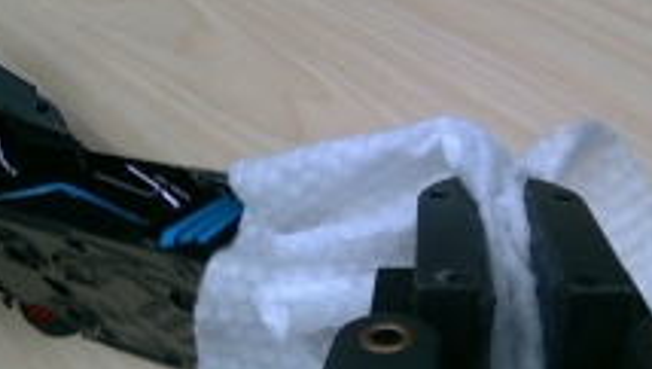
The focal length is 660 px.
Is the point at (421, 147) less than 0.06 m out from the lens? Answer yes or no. no
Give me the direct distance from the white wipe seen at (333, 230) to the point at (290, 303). about 0.016 m
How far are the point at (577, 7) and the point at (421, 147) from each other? about 0.178 m
